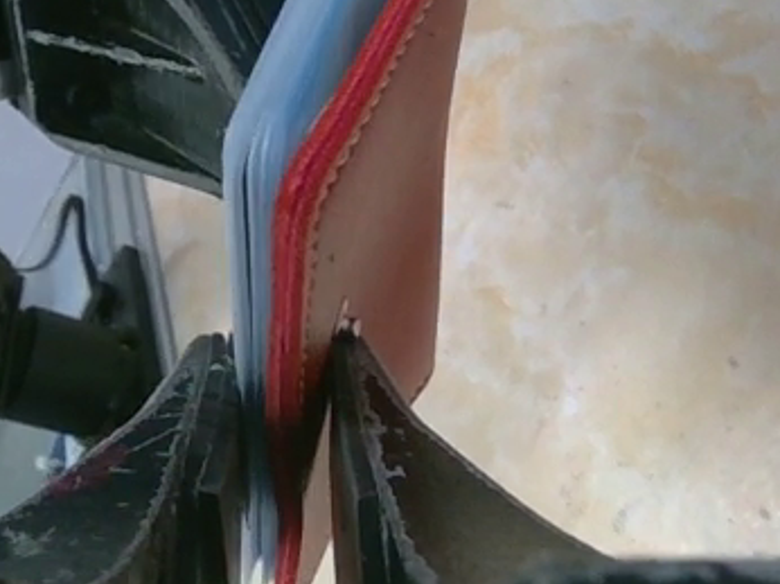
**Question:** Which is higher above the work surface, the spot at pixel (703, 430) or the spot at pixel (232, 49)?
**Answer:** spot at pixel (232, 49)

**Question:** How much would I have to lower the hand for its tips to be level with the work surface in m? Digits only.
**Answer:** 0.131

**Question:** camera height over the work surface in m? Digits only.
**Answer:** 0.203

